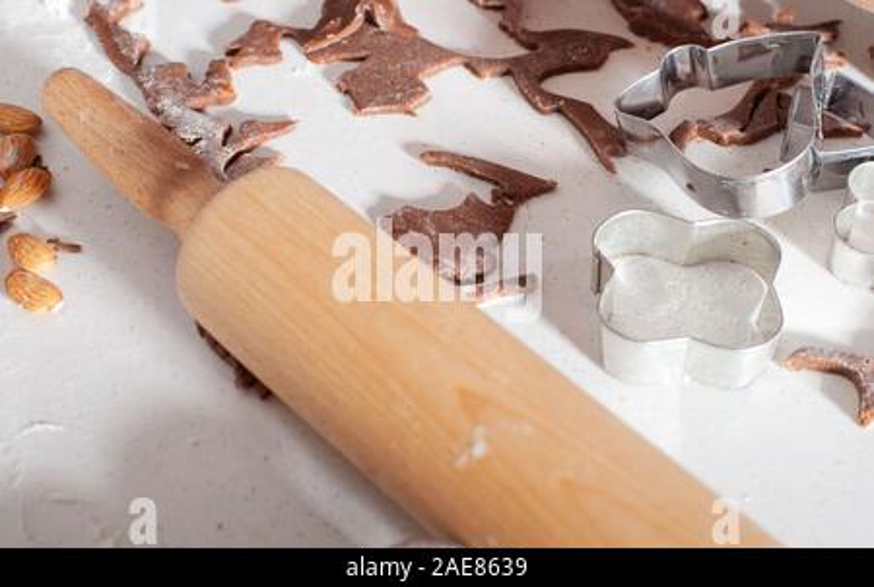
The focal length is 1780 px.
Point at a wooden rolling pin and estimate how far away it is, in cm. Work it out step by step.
Pixel: (389, 356)
Opposite edges: (45, 105), (768, 543)
Size in pixels = sqrt((768 - 45)^2 + (543 - 105)^2) = 845 px
Physical size ≈ 22.7 cm
Distance = focal length * physical size / size in pixels = 1780 * 22.7 / 845 = 47.8 cm
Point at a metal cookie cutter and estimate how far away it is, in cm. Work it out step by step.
Pixel: (717, 78)
Opposite edges: (620, 129), (820, 109)
Size in pixels = sqrt((820 - 620)^2 + (129 - 109)^2) = 201 px
Physical size ≈ 6.7 cm
Distance = focal length * physical size / size in pixels = 1780 * 6.7 / 201 = 59.3 cm
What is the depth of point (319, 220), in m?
0.50
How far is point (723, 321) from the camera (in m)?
0.53
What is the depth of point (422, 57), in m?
0.63
